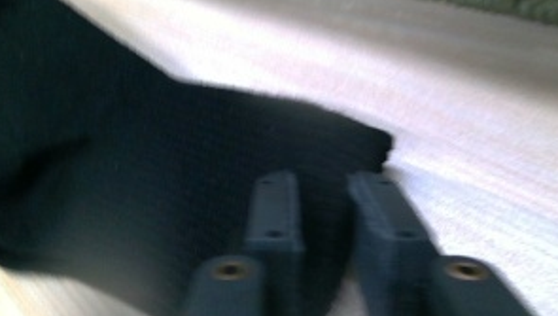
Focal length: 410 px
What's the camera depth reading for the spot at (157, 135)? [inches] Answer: The spot at (157, 135) sits about 6.0 inches away.
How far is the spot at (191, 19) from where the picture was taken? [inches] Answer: It's 7.3 inches away.
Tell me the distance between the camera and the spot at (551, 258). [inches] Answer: About 3.9 inches.
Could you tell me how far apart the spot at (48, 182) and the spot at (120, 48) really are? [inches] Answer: Straight line: 2.6 inches.
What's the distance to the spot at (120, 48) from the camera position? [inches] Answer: Roughly 7.3 inches from the viewpoint.
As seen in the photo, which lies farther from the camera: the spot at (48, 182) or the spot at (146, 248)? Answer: The spot at (48, 182) is deeper.
